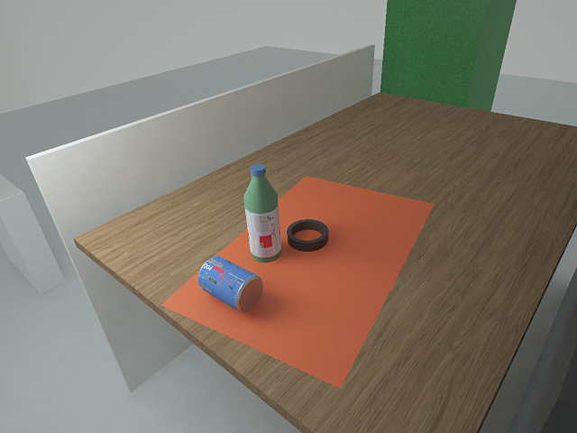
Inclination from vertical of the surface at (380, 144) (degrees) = 90 degrees
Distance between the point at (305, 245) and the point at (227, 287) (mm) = 232 millimetres
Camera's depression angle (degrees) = 33 degrees
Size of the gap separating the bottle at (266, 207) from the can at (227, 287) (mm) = 73 millimetres
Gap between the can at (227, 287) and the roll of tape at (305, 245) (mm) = 157 millimetres
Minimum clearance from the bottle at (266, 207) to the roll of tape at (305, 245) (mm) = 24 millimetres
